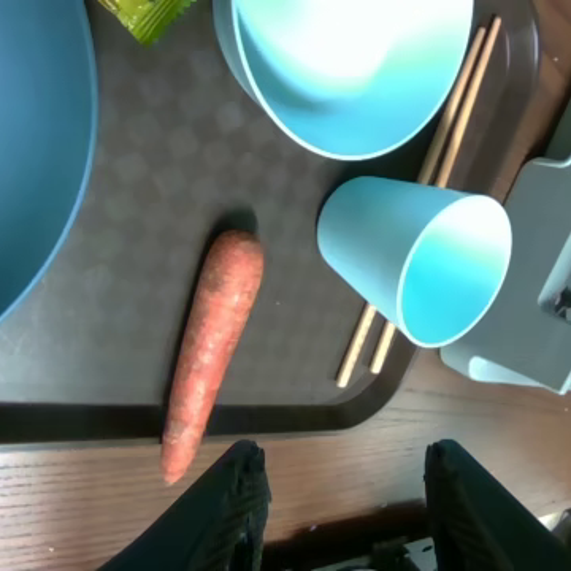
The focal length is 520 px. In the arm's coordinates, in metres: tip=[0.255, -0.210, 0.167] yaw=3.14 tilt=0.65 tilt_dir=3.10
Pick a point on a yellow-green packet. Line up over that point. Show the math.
Yellow-green packet: at (148, 22)
Spot straight below the gripper: (94, 212)
Error right in the image ≈ 0.024 m
Error up in the image ≈ 0.072 m
Image right, in the arm's axes = (cos(yaw), sin(yaw)) = (cos(3.14), sin(3.14)) = (-1.000, 0.002)
Image up, in the arm's axes = (-sin(yaw), cos(yaw)) = (-0.002, -1.000)
Move = error right · image right + error up · image up = 0.024 · (-1.000, 0.002) + 0.072 · (-0.002, -1.000) = (-0.024, -0.072) m
Goal = tip + move = (0.255, -0.210) + (-0.024, -0.072) = (0.231, -0.282) m
Length of the move = √((-0.024)² + (-0.072)²) = 0.076 m
Lined up to begin with (within 0.02 m)? 0.076 ≥ 0.02, so no
